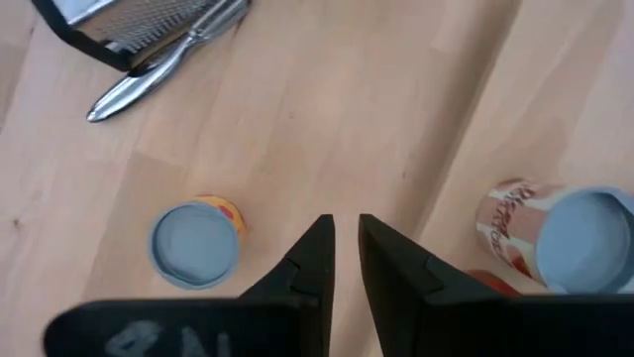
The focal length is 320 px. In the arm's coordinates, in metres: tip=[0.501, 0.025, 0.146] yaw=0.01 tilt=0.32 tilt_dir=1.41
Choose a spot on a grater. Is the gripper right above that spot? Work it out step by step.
Grater: at (117, 30)
Going straight down, the gripper lands at: (319, 192)
Gap right in the image ≈ -0.127 m
Gap up in the image ≈ 0.104 m
Image right, in the arm's axes = (cos(yaw), sin(yaw)) = (cos(0.01), sin(0.01)) = (1.000, 0.010)
Image up, in the arm's axes = (-sin(yaw), cos(yaw)) = (-0.010, 1.000)
Move = gap right × image right + gap up × image up = -0.127 × (1.000, 0.010) + 0.104 × (-0.010, 1.000) = (-0.128, 0.103) m
New position = tip + move = (0.501, 0.025) + (-0.128, 0.103) = (0.373, 0.128) m
Distance to move = √((-0.128)² + 0.103²) = 0.164 m
Lined up (within 0.02 m)? 0.164 ≥ 0.02, so no
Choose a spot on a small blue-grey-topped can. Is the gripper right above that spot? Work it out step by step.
Small blue-grey-topped can: at (194, 243)
Going straight down, the gripper lands at: (319, 192)
Gap right in the image ≈ -0.091 m
Gap up in the image ≈ -0.035 m
Image right, in the arm's axes = (cos(yaw), sin(yaw)) = (cos(0.01), sin(0.01)) = (1.000, 0.010)
Image up, in the arm's axes = (-sin(yaw), cos(yaw)) = (-0.010, 1.000)
Move = gap right × image right + gap up × image up = -0.091 × (1.000, 0.010) + (-0.035) × (-0.010, 1.000) = (-0.091, -0.036) m
New position = tip + move = (0.501, 0.025) + (-0.091, -0.036) = (0.410, -0.011) m
Distance to move = √((-0.091)² + (-0.036)²) = 0.098 m
Lined up (within 0.02 m)? 0.098 ≥ 0.02, so no
